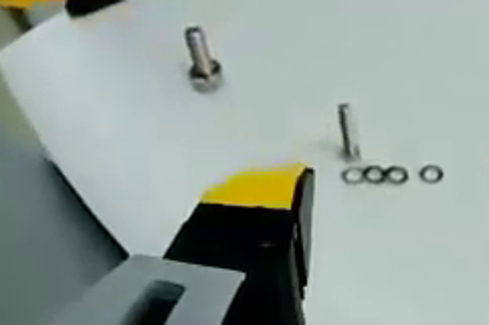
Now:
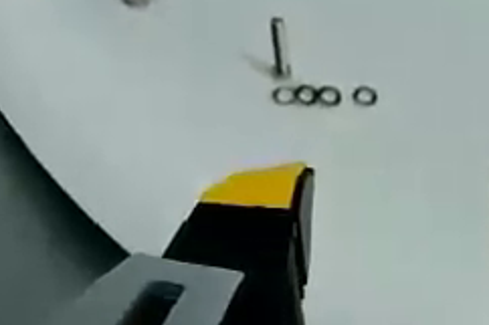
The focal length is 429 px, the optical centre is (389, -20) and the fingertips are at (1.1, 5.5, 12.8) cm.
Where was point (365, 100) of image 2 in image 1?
[431, 178]
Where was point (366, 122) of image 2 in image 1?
[432, 197]
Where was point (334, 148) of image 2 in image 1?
[399, 219]
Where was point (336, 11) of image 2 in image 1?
[401, 93]
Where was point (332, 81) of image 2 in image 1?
[399, 161]
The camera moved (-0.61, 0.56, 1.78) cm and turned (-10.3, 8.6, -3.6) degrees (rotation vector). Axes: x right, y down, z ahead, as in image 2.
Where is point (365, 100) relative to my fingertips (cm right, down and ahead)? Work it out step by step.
In image 1: (431, 178)
Lens distortion: too large to triangulate
Estimated depth ≈ 31.6 cm
Right of the camera ≈ -1.8 cm
Down from the camera ≈ 9.1 cm
From the fingertips = (right, down, depth) - fingertips = (-1.8, 9.1, 31.6) - (1.1, 5.5, 12.8) = (-2.9, 3.6, 18.8) cm
Is that point where the fingertips would close? no
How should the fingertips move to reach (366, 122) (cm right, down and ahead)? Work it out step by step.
In image 1: (432, 197)
Lens distortion: too large to triangulate
Estimated depth ≈ 30.1 cm
Right of the camera ≈ -1.7 cm
Down from the camera ≈ 10.4 cm
From the fingertips = (right, down, depth) - fingertips = (-1.7, 10.4, 30.1) - (1.1, 5.5, 12.8) = (-2.8, 4.9, 17.3) cm
Is that point where the fingertips would close? no
